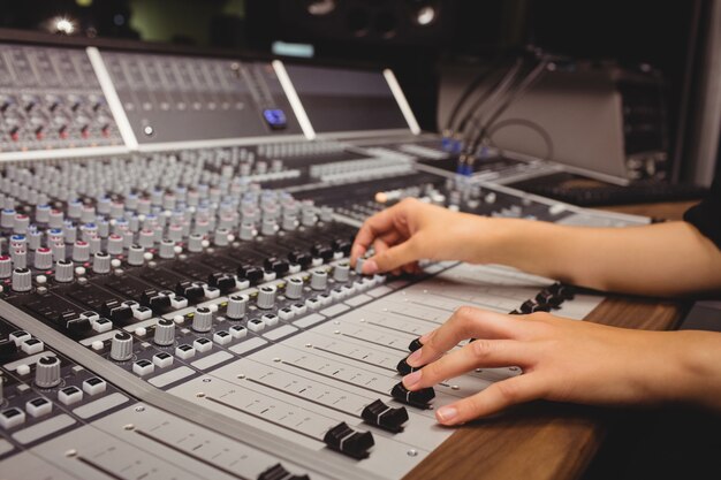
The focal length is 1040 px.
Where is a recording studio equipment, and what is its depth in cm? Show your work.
Location: (584, 120)
Endpoints: (441, 101), (667, 134)
Size in the image = √((667 - 441)² + (134 - 101)²) = 228 px
Actual size ≈ 38.0 cm
Depth = focal length × actual size / size in the image = 1040 × 38.0 / 228 = 173.3 cm
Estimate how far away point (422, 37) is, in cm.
183.1
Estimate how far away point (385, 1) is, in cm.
175.9
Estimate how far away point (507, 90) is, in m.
1.808
